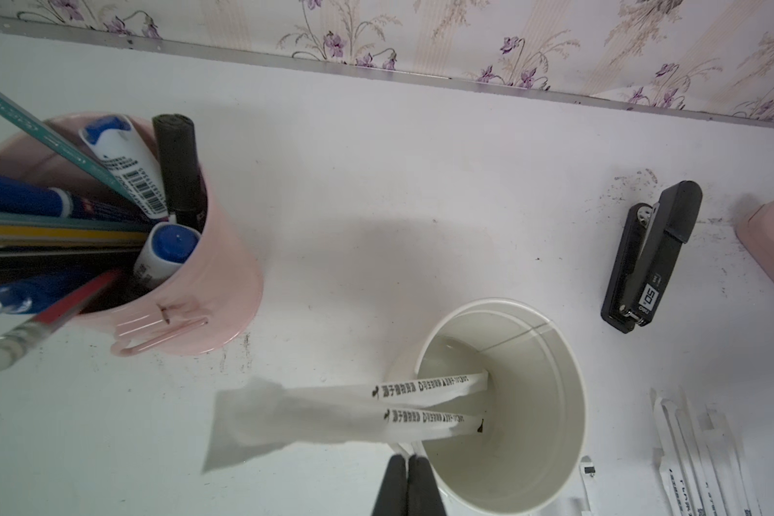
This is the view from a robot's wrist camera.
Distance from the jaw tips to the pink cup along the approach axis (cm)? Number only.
8.0

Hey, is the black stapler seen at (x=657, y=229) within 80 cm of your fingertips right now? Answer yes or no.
Yes

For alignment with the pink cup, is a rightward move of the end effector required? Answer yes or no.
No

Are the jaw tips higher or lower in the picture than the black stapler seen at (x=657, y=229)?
Lower

